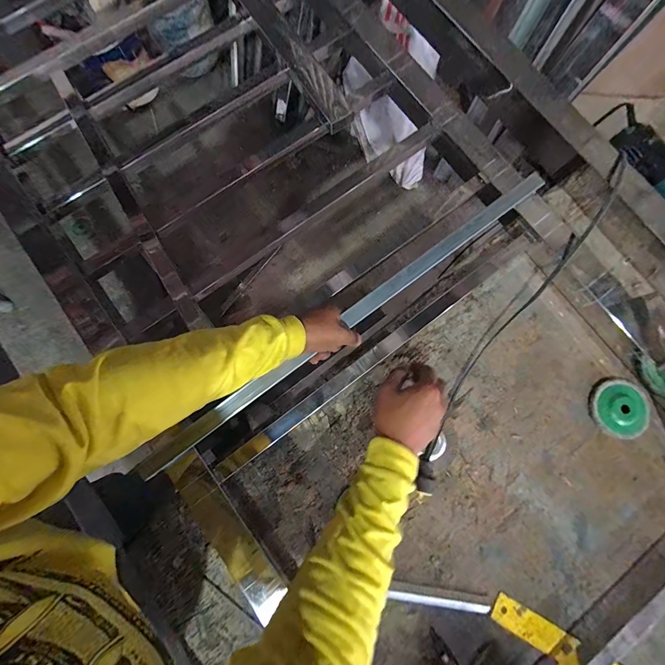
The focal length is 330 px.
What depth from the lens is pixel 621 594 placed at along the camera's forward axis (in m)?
0.49

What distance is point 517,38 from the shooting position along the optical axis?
1.00 m

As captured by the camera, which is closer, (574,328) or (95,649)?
(95,649)

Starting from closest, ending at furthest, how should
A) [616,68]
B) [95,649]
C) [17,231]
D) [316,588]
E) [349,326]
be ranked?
[95,649] → [316,588] → [349,326] → [616,68] → [17,231]

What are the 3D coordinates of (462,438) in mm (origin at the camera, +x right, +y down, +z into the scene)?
(214, 174, 540)

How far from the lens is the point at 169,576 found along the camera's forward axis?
1.601 ft

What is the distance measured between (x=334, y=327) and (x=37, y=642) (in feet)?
1.21

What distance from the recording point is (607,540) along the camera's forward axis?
52.5 cm

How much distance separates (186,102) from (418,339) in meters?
0.69

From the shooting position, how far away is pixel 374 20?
48.37 inches

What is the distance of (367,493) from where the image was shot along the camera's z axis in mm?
356

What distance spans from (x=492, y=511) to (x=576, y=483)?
14.7cm

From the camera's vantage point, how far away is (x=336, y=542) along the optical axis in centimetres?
33.8

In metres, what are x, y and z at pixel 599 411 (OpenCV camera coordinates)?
(0.441, 0.129, 0.543)

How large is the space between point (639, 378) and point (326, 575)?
1.974 ft

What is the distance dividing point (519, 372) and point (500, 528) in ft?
0.82

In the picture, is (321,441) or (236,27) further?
(236,27)

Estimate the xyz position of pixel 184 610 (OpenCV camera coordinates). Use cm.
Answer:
(-21.5, 40.4, 47.9)

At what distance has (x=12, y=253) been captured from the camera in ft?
4.64

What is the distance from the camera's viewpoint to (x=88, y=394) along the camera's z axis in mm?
262

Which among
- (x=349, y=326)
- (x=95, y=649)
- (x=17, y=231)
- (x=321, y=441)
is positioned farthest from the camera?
(x=17, y=231)

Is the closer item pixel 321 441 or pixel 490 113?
pixel 321 441

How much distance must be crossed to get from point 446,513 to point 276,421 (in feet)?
0.99
